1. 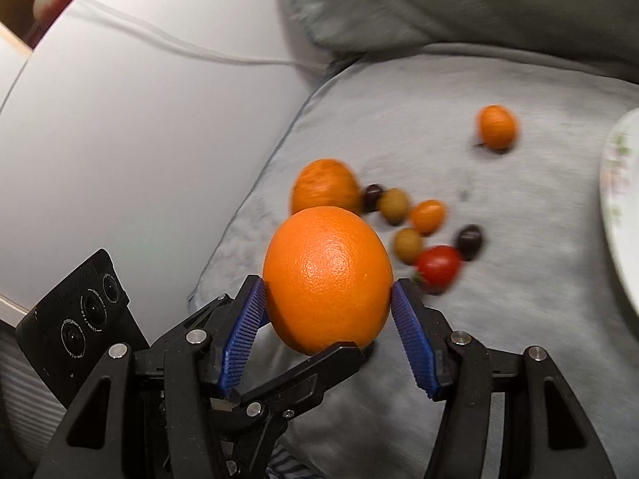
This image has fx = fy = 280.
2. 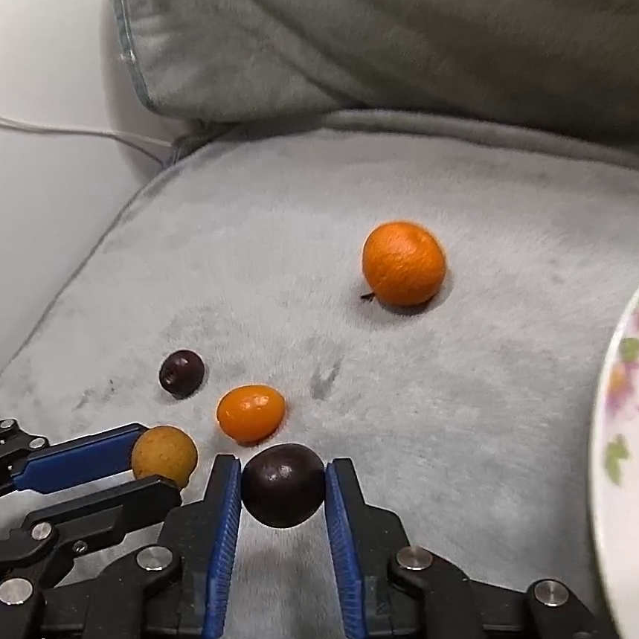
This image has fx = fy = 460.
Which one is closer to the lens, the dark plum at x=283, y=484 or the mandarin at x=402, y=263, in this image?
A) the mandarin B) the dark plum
B
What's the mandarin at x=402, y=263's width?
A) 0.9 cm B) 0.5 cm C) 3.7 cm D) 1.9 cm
C
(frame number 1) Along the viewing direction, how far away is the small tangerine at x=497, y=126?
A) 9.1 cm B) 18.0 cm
B
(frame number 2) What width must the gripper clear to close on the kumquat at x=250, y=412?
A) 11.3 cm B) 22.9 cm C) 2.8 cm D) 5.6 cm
C
